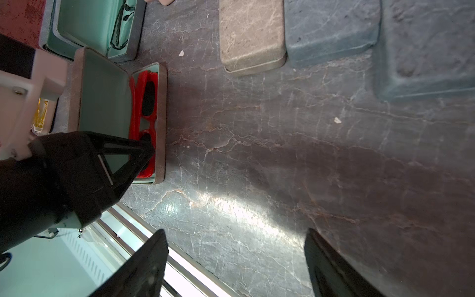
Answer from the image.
Query: How far away along the pointing direction is the case at (251, 21) from the gripper fingertips, in cm? A rough figure will do.
Result: 13 centimeters
Query: Lateral offset direction of the case at (251, 21) relative to the TCP: left or right?
Result: Right
Query: Self-check: in my camera frame, up or down to aim at the case at (251, 21)?
Result: Up
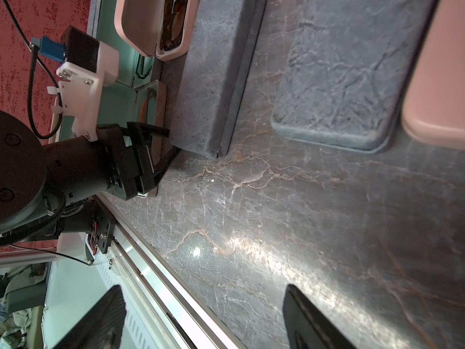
Query: How far away along the pointing direction is the pink case at (139, 14) from the gripper fingertips, in cm? A rough figure will do.
Result: 27 centimeters
Query: Lateral offset direction of the pink case at (139, 14) relative to the TCP: left or right?
Result: Left
Query: Self-check: in my camera frame, up or down to aim at the pink case at (139, 14)?
Result: Up
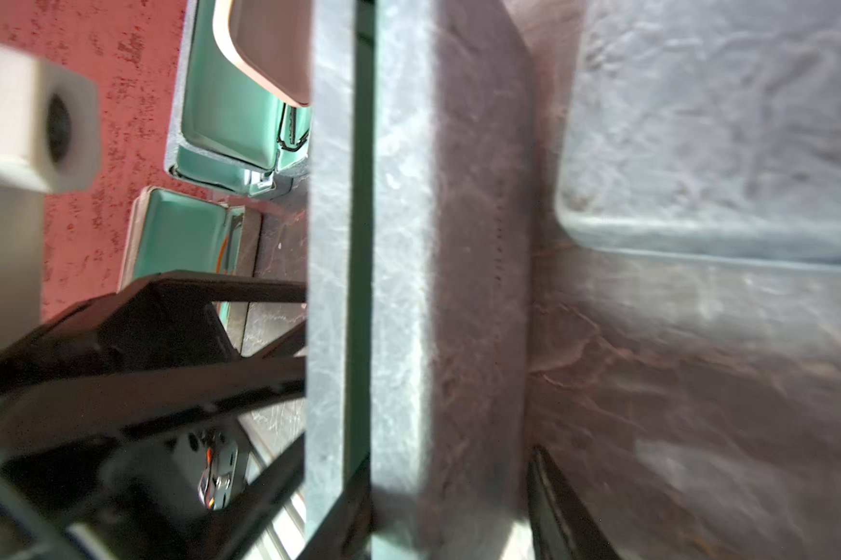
Query: How far away along the pointing direction is the lid from the gripper fingertips, in cm? A rough figure will do.
Result: 18 centimeters
Query: Lateral offset direction of the lid relative to the TCP: left or right?
Result: Left
Query: Self-check: in my camera frame, up or down to aim at the lid?
Result: Up
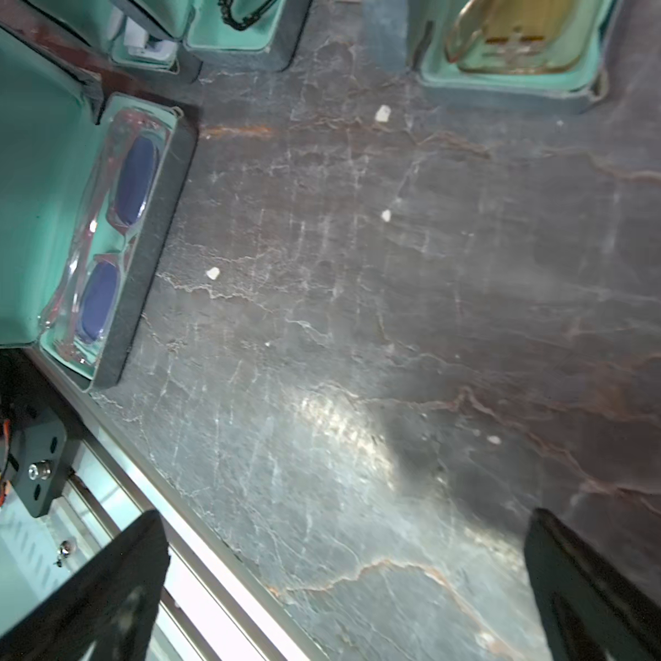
Query: How far away along the pointing direction is the case at (406, 26) from the gripper fingertips, in cm? A rough figure will do.
Result: 8 centimeters
Query: Lateral offset direction of the case at (406, 26) relative to the TCP: left or right?
Result: Right
Query: Self-check: in my camera frame, up or down to aim at the case at (406, 26)?
Result: Up
